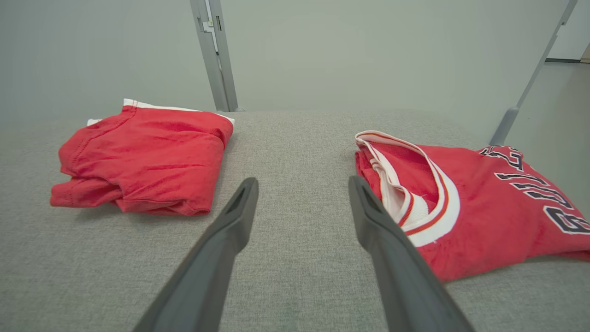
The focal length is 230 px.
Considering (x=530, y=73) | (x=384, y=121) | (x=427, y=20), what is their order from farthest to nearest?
1. (x=530, y=73)
2. (x=427, y=20)
3. (x=384, y=121)

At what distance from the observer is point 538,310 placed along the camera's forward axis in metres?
0.149

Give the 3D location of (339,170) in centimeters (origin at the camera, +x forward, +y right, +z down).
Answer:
(26.6, 5.3, 0.6)

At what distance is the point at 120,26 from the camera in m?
0.603

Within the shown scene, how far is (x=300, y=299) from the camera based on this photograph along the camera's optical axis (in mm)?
160

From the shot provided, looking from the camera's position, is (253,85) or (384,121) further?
(253,85)

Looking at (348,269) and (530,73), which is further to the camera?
(530,73)

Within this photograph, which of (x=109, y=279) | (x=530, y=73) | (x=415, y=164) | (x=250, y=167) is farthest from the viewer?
(x=530, y=73)

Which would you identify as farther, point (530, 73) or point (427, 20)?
point (530, 73)

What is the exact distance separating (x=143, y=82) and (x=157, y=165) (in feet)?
2.116

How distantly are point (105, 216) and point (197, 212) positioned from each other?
0.092 meters

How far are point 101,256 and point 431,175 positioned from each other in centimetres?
30.8

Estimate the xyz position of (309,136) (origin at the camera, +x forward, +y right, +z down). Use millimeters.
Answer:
(332, 22, -42)

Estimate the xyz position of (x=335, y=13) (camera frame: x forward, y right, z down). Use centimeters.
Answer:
(60.2, 11.4, -41.1)

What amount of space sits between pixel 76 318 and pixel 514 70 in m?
1.084

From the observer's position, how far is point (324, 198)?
9.13 inches

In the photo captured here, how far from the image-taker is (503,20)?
1.974 ft

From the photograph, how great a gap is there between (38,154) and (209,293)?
1.406 feet

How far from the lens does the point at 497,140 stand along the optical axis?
2.701ft

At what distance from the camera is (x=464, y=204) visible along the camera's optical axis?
192mm

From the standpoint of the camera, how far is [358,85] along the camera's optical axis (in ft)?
2.349

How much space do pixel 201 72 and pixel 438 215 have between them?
0.715m

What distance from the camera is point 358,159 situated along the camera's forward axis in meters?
0.279
